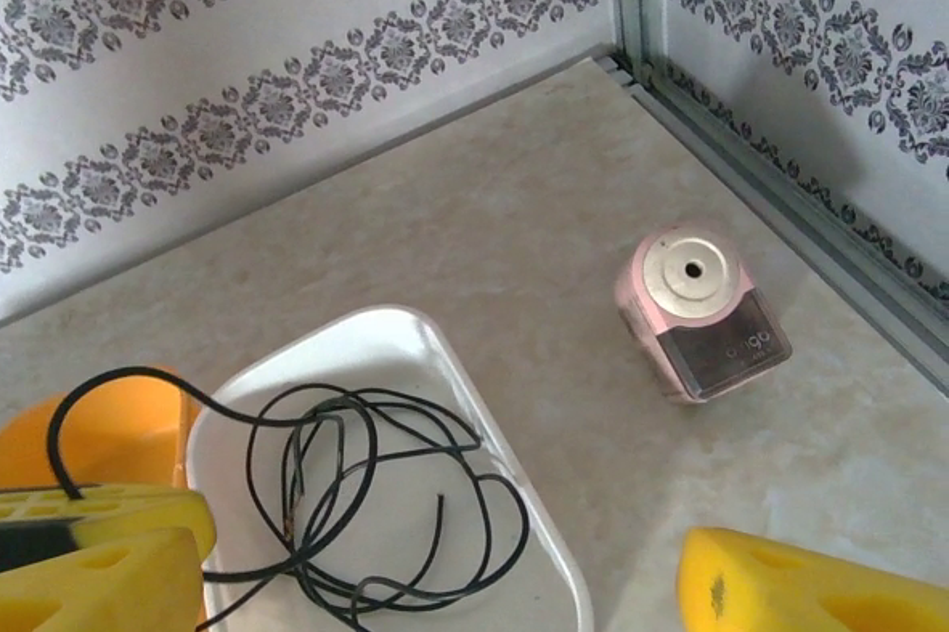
How far across, left or right, is the orange bin located at (130, 435) from the jaws (metres)? Digits only. Positive means right.

-0.219

Estimate depth: the orange bin located at (130, 435). (Unit: metres) Digits only.

0.453

